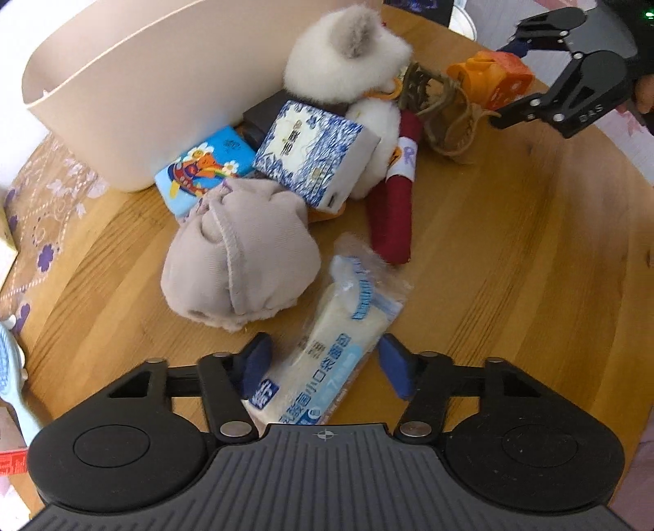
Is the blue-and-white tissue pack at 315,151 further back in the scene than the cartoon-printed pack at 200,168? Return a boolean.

False

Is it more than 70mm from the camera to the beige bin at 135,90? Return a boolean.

True

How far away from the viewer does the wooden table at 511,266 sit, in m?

0.181m

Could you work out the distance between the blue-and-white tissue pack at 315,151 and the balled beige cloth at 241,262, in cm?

6.6cm

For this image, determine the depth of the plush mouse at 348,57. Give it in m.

0.135m

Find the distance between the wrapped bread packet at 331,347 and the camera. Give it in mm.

144mm

